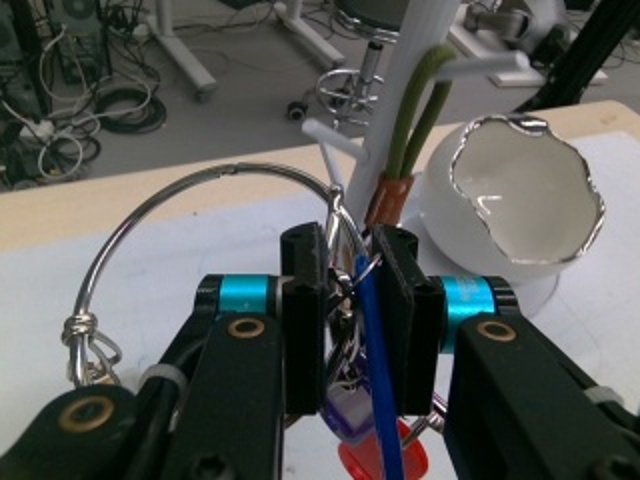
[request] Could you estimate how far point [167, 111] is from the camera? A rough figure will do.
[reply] 145 centimetres
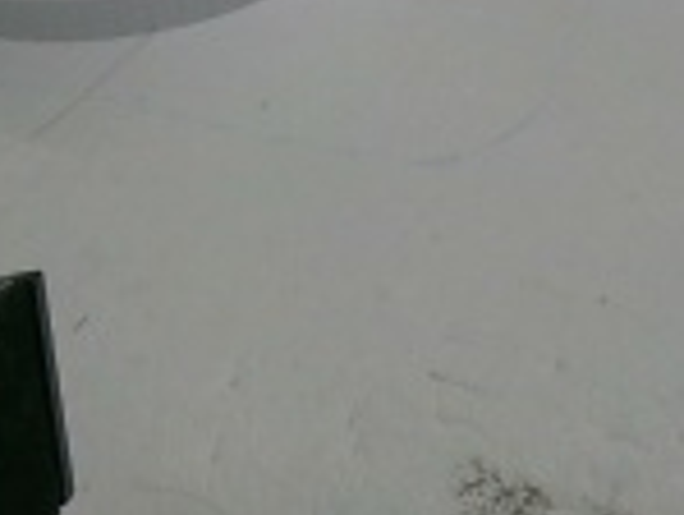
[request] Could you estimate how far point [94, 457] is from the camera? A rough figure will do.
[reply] 21 centimetres
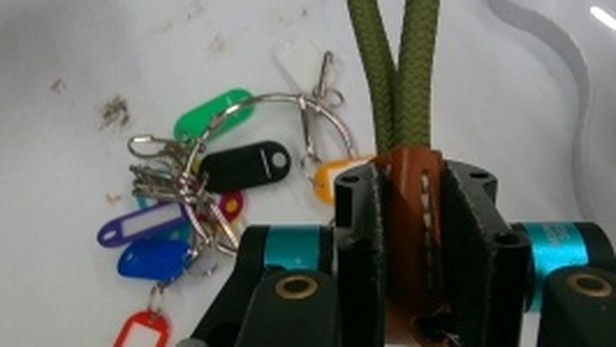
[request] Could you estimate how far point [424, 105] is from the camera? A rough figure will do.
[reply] 10 centimetres
